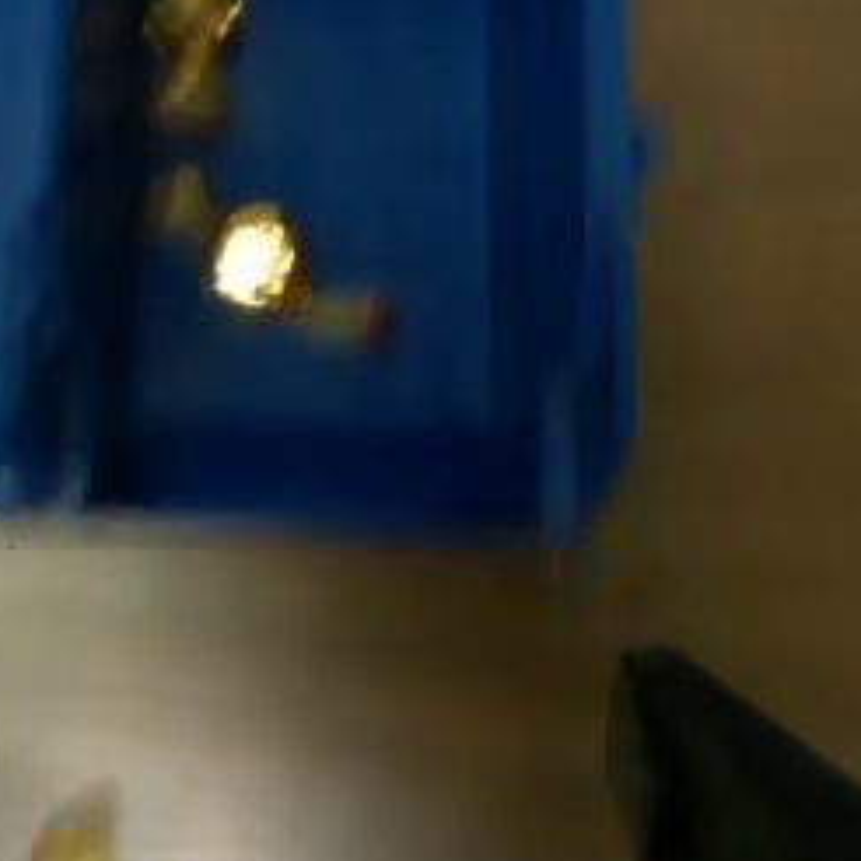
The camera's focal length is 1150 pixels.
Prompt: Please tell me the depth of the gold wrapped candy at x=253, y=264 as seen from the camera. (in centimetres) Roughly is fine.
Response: 26cm

